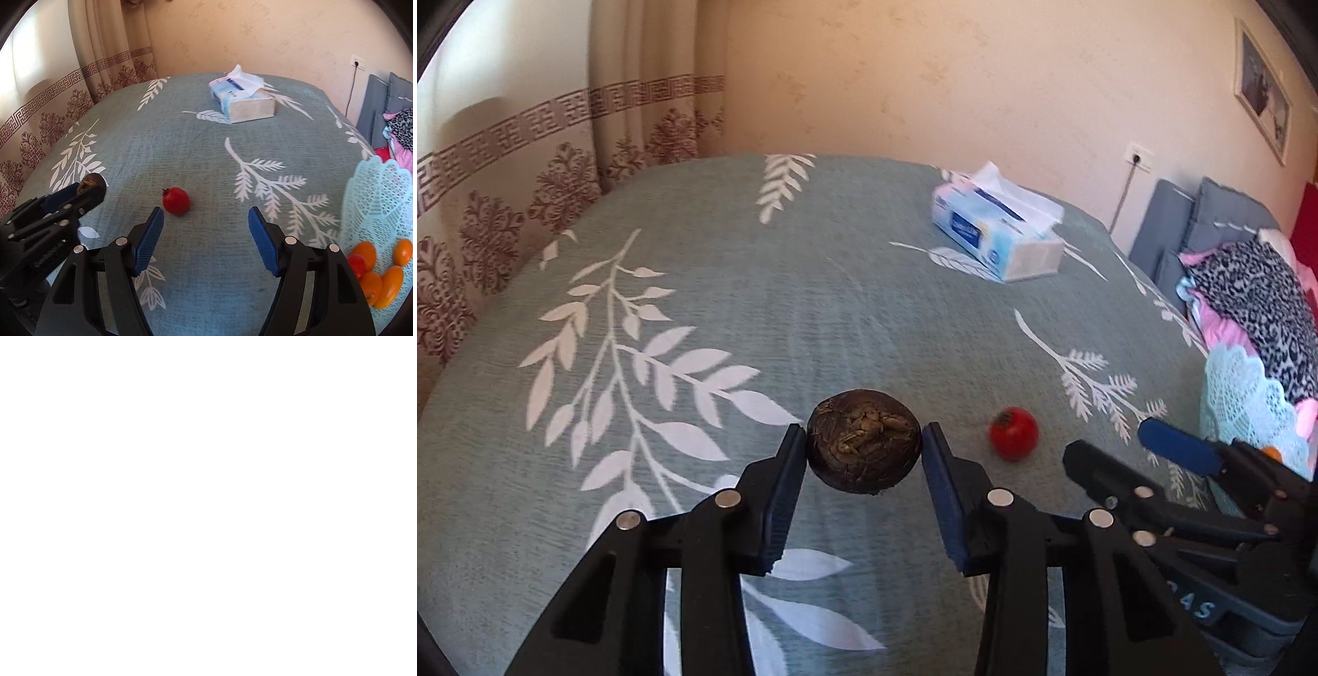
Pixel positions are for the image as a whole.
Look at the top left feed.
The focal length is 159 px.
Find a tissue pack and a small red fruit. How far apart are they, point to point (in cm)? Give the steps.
Tissue pack: pixel (241, 99), depth ≈ 23.7 cm
Small red fruit: pixel (176, 200), depth ≈ 15.6 cm
Gap in the image plane ≈ 17.0 cm
Depth gap = 23.7 − 15.6 = 8.1 cm
Total distance = √(gap in the image plane² + depth gap²) = √(17.0² + 8.1²) = 18.8 cm
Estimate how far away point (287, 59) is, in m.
0.749
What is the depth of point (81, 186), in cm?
13.2
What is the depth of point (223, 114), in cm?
29.4
